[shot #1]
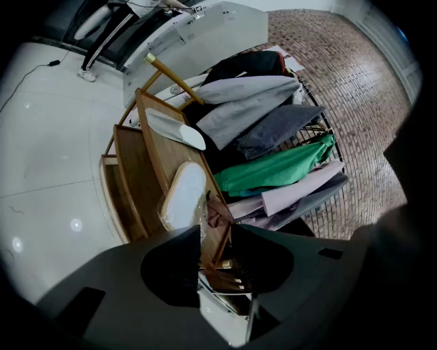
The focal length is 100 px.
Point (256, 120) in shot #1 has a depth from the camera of 52cm.
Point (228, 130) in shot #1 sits 57cm from the camera.
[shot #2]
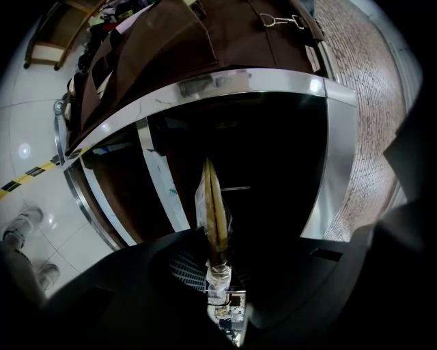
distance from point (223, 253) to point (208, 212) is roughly 4cm
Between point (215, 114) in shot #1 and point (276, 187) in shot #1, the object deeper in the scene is point (215, 114) in shot #1.
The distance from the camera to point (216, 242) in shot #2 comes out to 8cm.
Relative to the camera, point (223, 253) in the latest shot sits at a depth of 8cm.
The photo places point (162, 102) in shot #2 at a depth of 9cm.
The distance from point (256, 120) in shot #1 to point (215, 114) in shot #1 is 24cm.
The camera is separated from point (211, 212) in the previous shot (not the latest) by 39cm.
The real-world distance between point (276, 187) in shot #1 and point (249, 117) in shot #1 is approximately 40cm.
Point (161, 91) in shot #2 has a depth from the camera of 8cm.
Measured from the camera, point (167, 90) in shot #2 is 8cm away.
